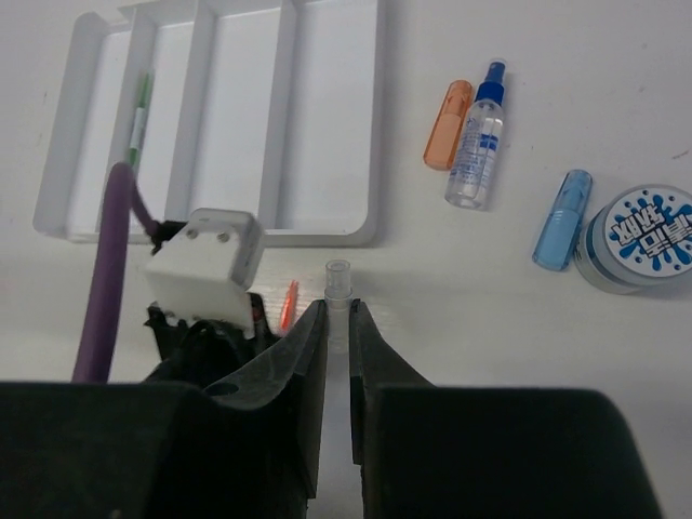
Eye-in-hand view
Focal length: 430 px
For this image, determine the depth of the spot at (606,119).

350 millimetres

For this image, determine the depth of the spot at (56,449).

31 millimetres

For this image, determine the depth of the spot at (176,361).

243 millimetres

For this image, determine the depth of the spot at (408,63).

405 millimetres

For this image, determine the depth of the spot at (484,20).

394 millimetres

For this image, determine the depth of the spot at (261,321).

260 millimetres

